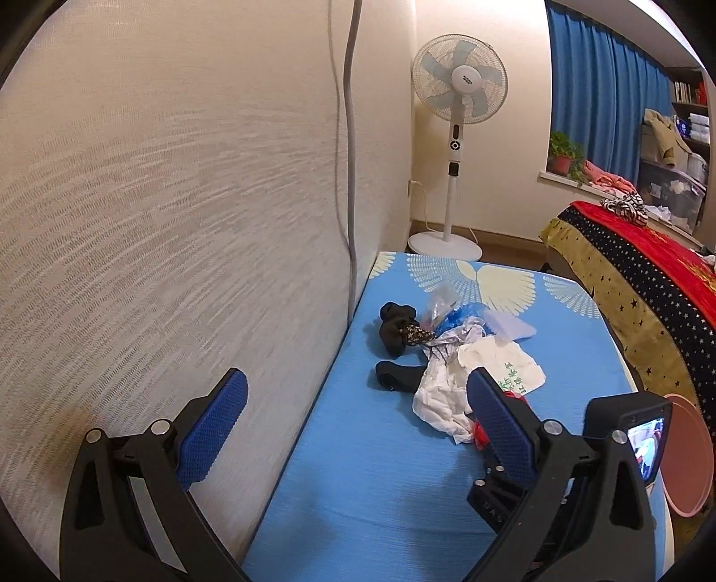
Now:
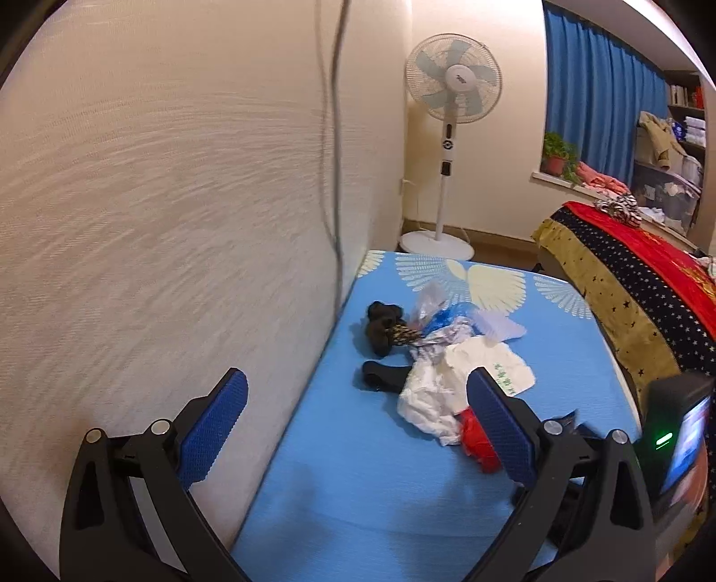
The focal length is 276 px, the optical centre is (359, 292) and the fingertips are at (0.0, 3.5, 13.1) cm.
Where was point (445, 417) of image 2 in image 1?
[458, 415]
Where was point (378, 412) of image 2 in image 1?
[392, 412]
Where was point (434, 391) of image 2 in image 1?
[448, 390]
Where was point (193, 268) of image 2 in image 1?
[216, 270]
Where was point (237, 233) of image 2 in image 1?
[258, 235]
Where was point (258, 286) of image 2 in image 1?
[278, 288]
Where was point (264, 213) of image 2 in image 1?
[283, 216]
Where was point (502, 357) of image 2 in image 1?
[513, 357]
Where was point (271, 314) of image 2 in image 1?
[290, 315]
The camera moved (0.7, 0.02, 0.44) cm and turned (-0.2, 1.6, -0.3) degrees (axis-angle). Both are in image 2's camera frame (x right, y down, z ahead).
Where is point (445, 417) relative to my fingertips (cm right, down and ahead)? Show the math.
Same point in image 1: (458, 415)
Lens distortion: too large to triangulate
Depth by eye: about 24.3 cm
Right of the camera: about 8.5 cm
Down from the camera: about 12.3 cm
From the fingertips = (right, down, depth) - fingertips = (8.5, 12.3, 24.3) - (0.0, 3.5, 13.1) = (8.5, 8.8, 11.2) cm
Is that point where the fingertips would close? no
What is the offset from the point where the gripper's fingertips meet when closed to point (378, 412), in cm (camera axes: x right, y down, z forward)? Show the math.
Same point in image 1: (392, 412)
Lens distortion: small
Corrected for the turn = (392, 412) rotated by (0.2, -1.6, 0.3) degrees = (384, 411)
Parallax in x = 384 - 378 = 6 px, too small to triangulate
Depth by eye: about 26.6 cm
Right of the camera: about 2.0 cm
Down from the camera: about 12.5 cm
From the fingertips = (right, down, depth) - fingertips = (2.0, 12.5, 26.6) - (0.0, 3.5, 13.1) = (2.0, 9.0, 13.5) cm
Is that point where the fingertips would close? no
